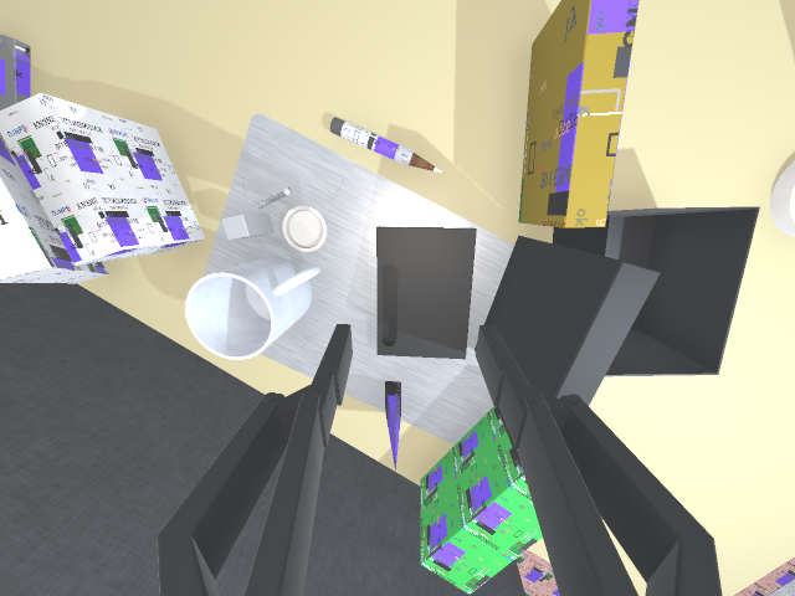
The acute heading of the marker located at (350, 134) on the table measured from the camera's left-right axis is 22°.
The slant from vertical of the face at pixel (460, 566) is 90°.
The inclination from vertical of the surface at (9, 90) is 88°.
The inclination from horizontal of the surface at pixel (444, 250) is 0°.
